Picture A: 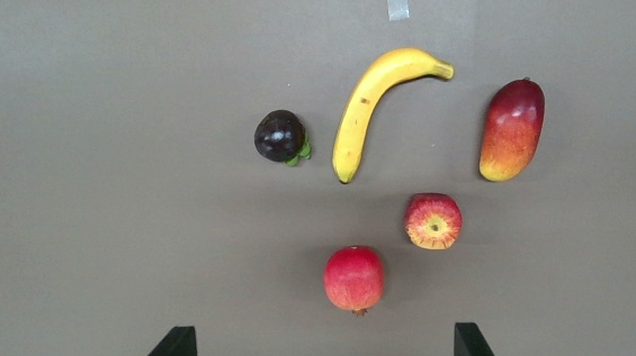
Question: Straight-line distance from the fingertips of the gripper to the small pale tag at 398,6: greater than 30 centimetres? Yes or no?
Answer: yes

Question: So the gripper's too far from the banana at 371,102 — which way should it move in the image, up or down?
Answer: up

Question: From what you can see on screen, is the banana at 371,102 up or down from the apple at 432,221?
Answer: up

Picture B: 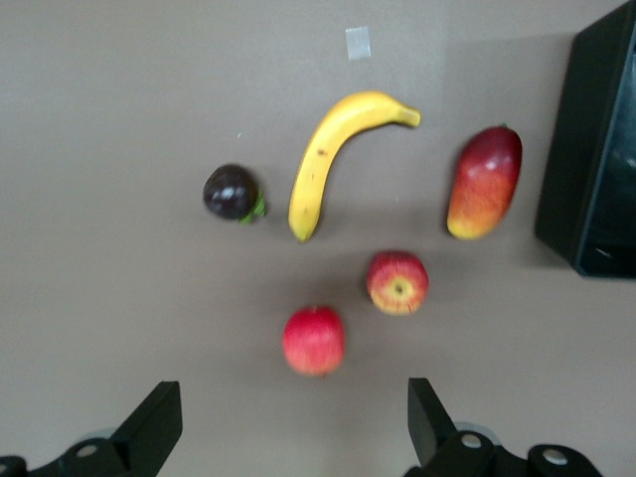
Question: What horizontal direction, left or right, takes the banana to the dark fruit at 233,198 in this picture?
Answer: left

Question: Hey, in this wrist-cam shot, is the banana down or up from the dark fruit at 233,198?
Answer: up

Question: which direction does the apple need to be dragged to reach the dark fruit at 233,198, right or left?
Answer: left

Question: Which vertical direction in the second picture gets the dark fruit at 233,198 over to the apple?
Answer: down

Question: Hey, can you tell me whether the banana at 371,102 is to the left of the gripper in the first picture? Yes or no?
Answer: no

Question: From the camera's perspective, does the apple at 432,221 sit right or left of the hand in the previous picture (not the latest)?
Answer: right

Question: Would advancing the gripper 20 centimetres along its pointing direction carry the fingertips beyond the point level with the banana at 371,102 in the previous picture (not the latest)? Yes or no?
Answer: no

